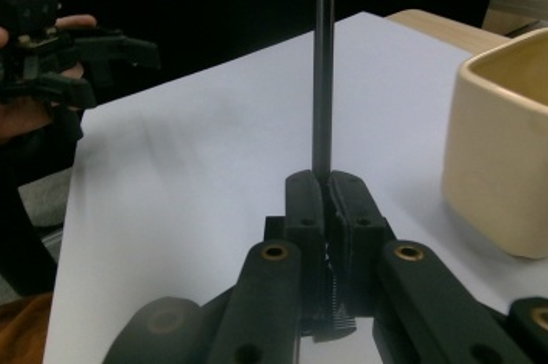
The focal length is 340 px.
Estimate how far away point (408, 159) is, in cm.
30.1
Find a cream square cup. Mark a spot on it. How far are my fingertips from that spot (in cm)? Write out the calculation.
Where the fingertips would meet: pixel (317, 197), depth: about 11.2 cm
Cream square cup: pixel (531, 175), depth: about 16.7 cm
Forward = object depth - fingertip depth = 16.7 - 11.2 = 5.5 cm
Right of the fingertips: about 11.2 cm
Down from the fingertips: about -0.8 cm
Distance = sqrt(forward^2 + right^2 + down^2) = sqrt(5.5^2 + 11.2^2 + (-0.8)^2) = 12.5 cm
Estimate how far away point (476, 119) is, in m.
0.18
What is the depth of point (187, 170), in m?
0.35
